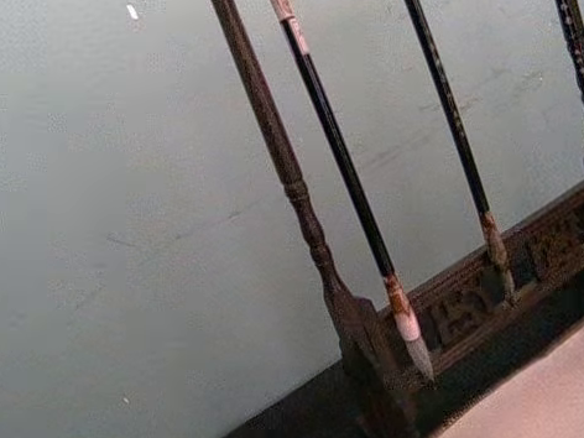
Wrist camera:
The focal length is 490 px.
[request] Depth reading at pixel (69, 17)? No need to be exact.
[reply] About 34 cm.
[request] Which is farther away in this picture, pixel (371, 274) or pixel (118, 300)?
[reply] Pixel (371, 274).
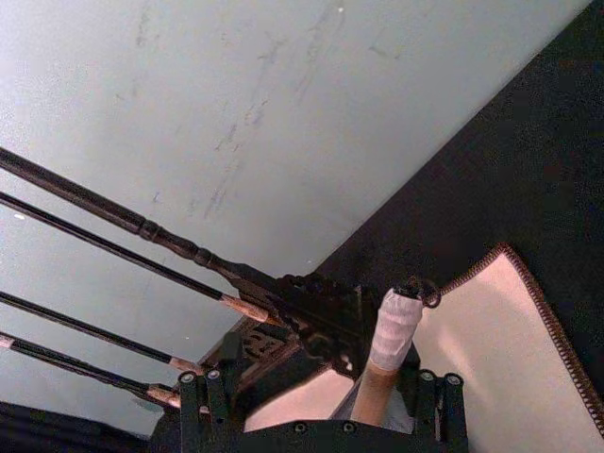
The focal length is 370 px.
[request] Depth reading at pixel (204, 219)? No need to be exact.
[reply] About 46 cm.
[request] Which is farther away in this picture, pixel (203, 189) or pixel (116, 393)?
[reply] Pixel (116, 393).
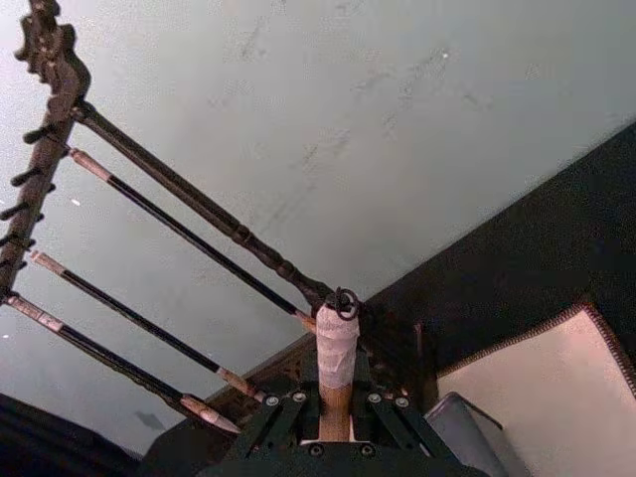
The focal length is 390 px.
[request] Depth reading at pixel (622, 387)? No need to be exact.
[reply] About 21 cm.
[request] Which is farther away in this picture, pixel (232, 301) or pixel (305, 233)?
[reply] Pixel (232, 301).
